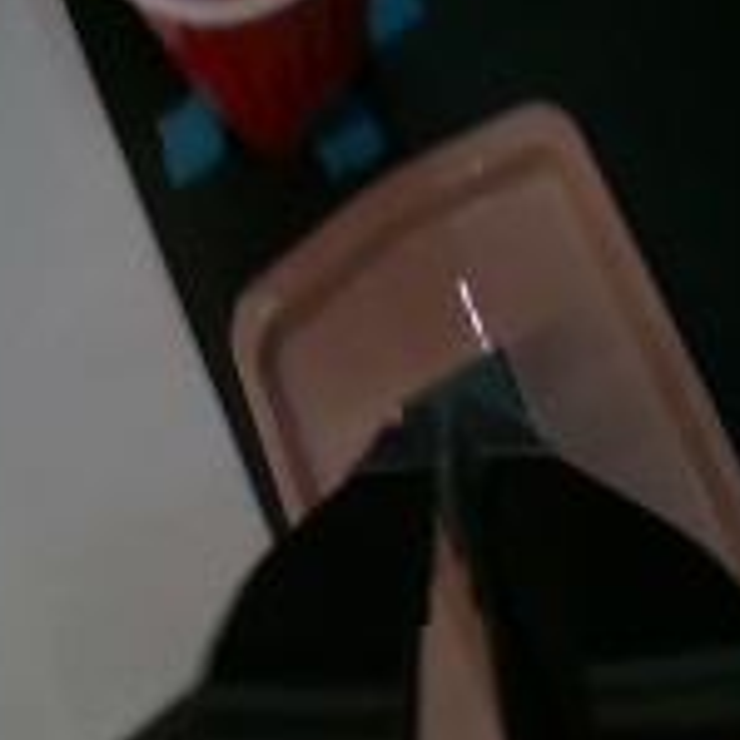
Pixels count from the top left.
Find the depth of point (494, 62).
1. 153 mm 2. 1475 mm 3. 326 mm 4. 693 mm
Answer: 3. 326 mm
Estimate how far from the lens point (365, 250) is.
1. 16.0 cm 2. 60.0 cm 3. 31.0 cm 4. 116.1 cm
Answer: 3. 31.0 cm
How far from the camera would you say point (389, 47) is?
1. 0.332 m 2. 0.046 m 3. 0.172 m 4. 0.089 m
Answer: 1. 0.332 m
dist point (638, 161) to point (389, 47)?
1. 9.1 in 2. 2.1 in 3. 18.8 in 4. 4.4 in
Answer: 4. 4.4 in
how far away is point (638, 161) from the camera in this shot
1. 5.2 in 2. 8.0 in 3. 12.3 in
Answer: 3. 12.3 in
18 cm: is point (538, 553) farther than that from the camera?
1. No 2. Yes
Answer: 1. No
